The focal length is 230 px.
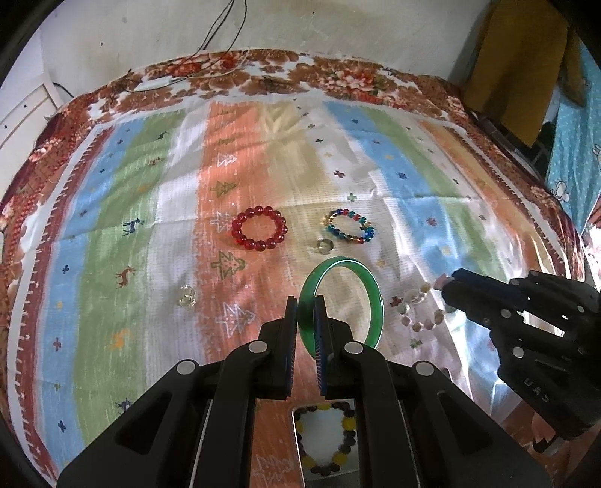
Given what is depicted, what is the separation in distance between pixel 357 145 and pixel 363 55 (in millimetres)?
745

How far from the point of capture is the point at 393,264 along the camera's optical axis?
297 millimetres

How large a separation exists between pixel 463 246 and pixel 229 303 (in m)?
0.390

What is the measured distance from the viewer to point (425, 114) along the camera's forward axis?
2.347 ft

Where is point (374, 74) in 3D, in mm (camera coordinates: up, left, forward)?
(733, -295, 738)

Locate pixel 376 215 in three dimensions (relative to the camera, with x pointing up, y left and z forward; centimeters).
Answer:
(4.9, -11.1, 34.0)

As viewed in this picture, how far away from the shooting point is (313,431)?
171 millimetres

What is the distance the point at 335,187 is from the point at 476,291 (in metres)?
0.280

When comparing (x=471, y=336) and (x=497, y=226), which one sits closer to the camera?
(x=471, y=336)

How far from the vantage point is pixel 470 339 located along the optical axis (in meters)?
0.244

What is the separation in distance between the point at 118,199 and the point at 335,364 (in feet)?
1.319

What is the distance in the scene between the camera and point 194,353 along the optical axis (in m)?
0.195

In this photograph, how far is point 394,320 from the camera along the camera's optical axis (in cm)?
25.2

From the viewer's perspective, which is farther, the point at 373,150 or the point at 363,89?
the point at 363,89

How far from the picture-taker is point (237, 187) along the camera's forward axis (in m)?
0.335

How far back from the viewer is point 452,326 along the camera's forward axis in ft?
0.824

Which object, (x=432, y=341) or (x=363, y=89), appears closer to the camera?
(x=432, y=341)
